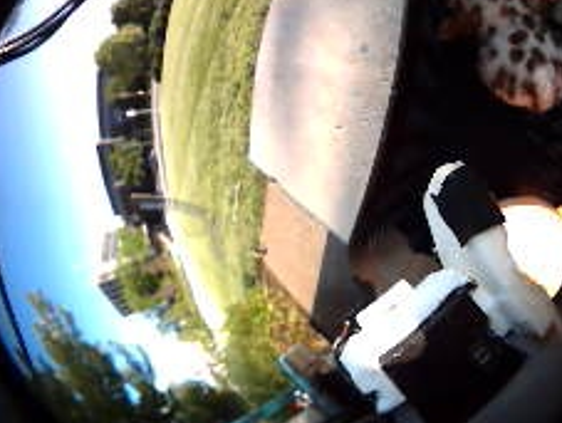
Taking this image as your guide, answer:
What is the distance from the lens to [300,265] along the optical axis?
1.583m

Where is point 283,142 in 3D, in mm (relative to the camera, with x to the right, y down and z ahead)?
(3, -155, 405)

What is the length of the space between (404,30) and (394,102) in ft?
0.157

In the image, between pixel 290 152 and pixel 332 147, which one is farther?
pixel 290 152

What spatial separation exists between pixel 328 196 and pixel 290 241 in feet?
4.070

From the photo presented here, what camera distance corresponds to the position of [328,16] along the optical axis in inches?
7.85

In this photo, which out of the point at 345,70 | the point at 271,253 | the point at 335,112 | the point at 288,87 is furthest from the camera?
the point at 271,253

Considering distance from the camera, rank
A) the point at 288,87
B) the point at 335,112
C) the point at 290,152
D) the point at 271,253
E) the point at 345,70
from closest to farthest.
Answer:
the point at 345,70
the point at 335,112
the point at 288,87
the point at 290,152
the point at 271,253

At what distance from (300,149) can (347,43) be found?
217 mm

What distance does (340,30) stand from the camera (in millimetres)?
198

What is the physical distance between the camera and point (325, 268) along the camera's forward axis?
1.329 metres

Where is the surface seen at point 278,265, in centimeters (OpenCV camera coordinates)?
(-3.2, 55.9, 192.7)

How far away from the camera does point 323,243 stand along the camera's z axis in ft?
4.108

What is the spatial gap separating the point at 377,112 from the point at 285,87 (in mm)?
213

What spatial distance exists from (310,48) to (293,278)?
177.5 cm

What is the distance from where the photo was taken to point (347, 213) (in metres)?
0.332

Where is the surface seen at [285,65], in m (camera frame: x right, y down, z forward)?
(0.002, -0.296, 0.314)

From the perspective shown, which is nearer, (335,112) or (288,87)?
(335,112)

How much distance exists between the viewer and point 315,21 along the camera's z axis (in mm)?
220

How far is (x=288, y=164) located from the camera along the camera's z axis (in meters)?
0.417

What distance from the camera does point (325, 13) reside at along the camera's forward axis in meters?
0.200

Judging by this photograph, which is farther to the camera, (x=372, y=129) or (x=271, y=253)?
(x=271, y=253)

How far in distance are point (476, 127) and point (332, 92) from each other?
21.7cm
